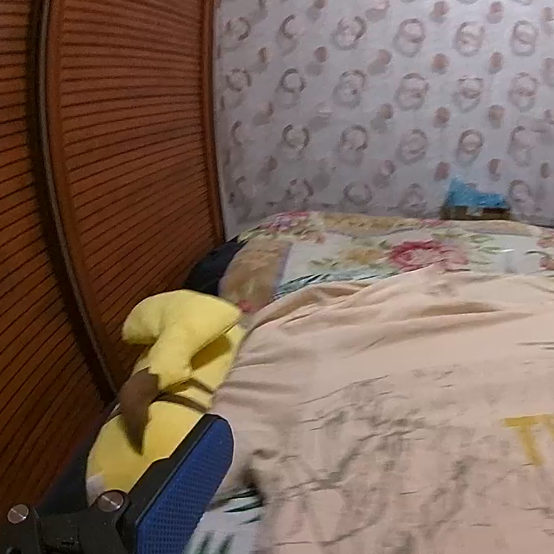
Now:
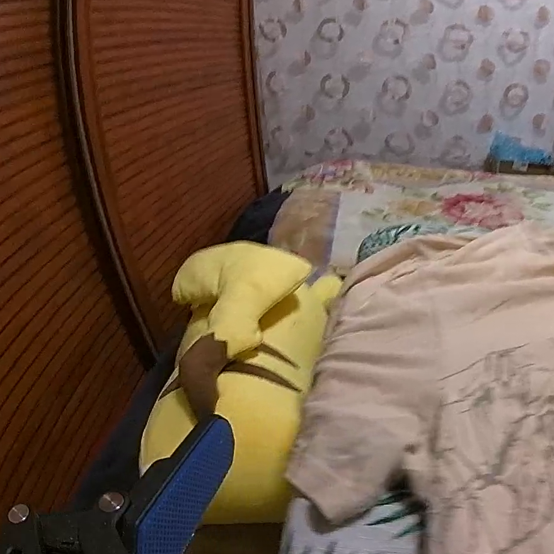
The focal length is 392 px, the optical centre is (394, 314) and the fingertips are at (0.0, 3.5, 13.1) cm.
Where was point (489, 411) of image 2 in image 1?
[338, 430]
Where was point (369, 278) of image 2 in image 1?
[270, 322]
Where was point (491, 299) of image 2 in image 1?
[368, 337]
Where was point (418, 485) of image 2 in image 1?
[261, 482]
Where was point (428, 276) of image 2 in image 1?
[319, 319]
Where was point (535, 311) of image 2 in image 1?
[411, 346]
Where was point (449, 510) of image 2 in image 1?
[279, 502]
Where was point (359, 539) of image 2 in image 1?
[216, 522]
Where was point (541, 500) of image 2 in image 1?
[370, 505]
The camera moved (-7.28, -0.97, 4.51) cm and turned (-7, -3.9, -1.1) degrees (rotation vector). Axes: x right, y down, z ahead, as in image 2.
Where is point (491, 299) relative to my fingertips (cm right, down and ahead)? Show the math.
In image 1: (368, 337)
Lens distortion: small
Without the rotation = (368, 337) rotated by (7, 3.9, 1.1) degrees = (395, 289)
Parallax in x = 395 - 491 = -96 px
Pixels from centre = 395 - 394 = 1 px
Depth = (focal length × move right - pixels from centre × move ahead) / parallax = (392 × (-7.28) - 1 × 4.51) / (-96) = (-2853.76 - 4.51) / (-96) = -2858.27 / (-96) = 29.8 cm
Right of the camera ≈ 7.6 cm
Down from the camera ≈ -1.2 cm
Offset = (right, down, depth) - fingertips = (7.6, -1.2, 29.8) - (0.0, 3.5, 13.1) = (7.6, -4.7, 16.7) cm
Between the fingers? no
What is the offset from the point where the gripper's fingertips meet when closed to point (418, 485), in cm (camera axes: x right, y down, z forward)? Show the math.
In image 1: (261, 482)
Lens distortion: too large to triangulate
Depth by eye ≈ 17.2 cm
Right of the camera ≈ 1.2 cm
Down from the camera ≈ 8.1 cm
Offset = (right, down, depth) - fingertips = (1.2, 8.1, 17.2) - (0.0, 3.5, 13.1) = (1.2, 4.6, 4.1) cm
Between the fingers? no
